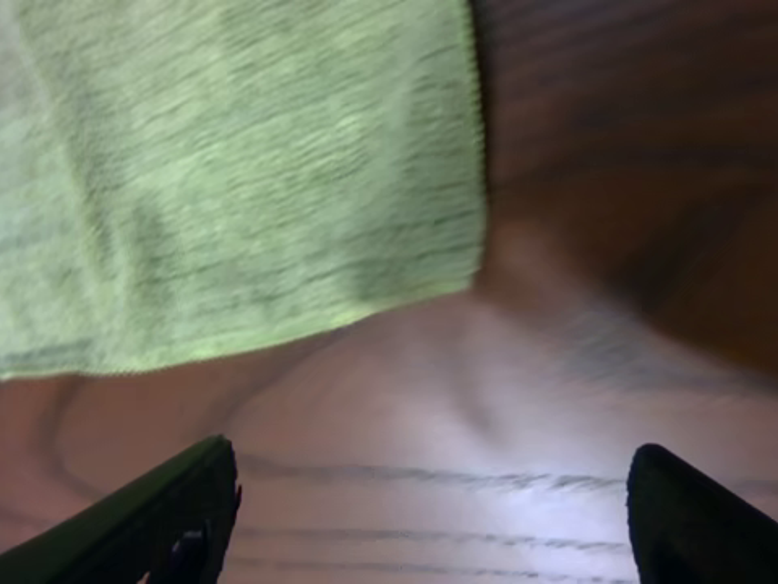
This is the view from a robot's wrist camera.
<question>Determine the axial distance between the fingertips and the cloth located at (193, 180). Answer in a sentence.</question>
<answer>Along where the gripper points, the separation between its tips and the cloth located at (193, 180) is 3.5 inches.</answer>
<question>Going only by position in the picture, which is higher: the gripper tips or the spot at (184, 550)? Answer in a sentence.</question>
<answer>In the picture, the gripper tips appear higher than the spot at (184, 550).</answer>
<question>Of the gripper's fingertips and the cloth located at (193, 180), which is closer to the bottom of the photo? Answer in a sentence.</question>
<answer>The gripper's fingertips are nearer the bottom of the photo than the cloth located at (193, 180).</answer>
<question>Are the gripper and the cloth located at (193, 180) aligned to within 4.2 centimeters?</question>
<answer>No.</answer>
